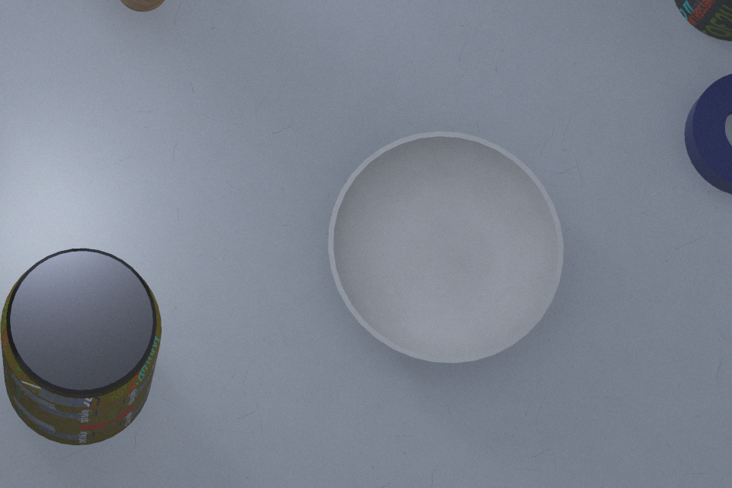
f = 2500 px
How far does the bowl located at 445,247 lie from the point of view of this shot?
=> Maybe 1.43m.
Range to pixel 361,457?
=> Estimated at 1.40m.
Guess how far the jar located at 79,345 is from the lens.
=> It's about 1.25m away.
